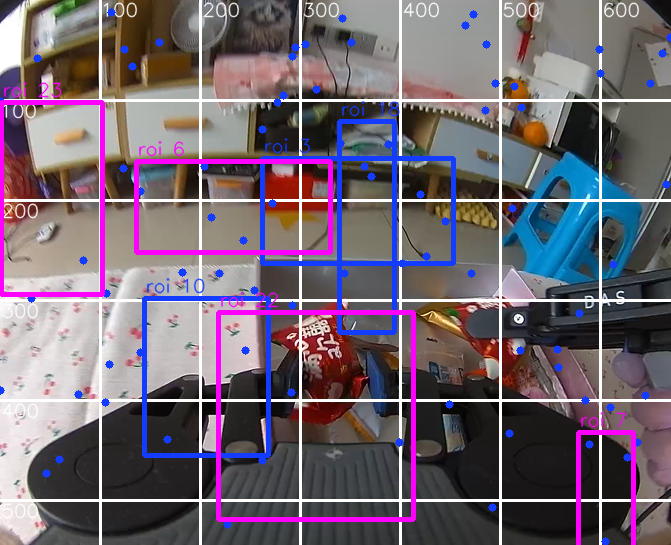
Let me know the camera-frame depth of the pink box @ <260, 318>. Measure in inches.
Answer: 7.1in
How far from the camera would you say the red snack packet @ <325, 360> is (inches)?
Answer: 5.6in
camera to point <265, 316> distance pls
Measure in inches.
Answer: 9.3in
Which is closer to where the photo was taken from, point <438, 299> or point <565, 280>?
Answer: point <438, 299>
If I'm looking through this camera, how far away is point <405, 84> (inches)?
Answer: 30.9in
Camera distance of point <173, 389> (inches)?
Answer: 3.3in
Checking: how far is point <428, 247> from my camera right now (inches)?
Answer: 37.8in
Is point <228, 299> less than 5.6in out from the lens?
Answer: nope
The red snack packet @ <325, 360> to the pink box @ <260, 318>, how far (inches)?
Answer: 2.3in
